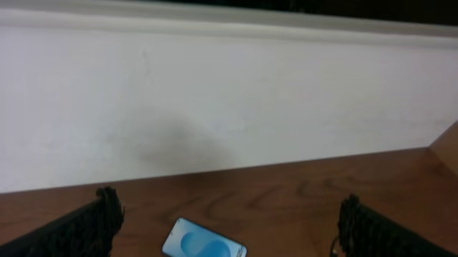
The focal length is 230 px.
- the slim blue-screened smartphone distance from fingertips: 0.414 m.
